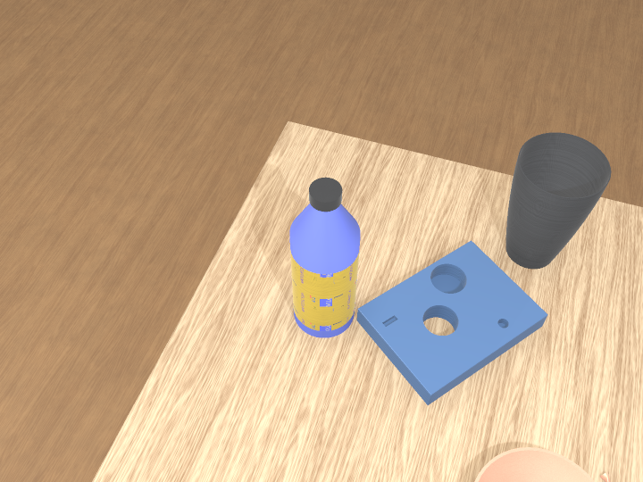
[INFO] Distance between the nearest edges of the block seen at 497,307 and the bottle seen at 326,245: 4 mm
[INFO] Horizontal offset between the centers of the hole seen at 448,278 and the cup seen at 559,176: 124 mm
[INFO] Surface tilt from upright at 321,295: 0°
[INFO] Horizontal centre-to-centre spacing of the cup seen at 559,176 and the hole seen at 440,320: 168 mm
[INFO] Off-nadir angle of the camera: 37°
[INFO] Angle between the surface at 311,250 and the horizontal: 63°
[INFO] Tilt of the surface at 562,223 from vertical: 6°
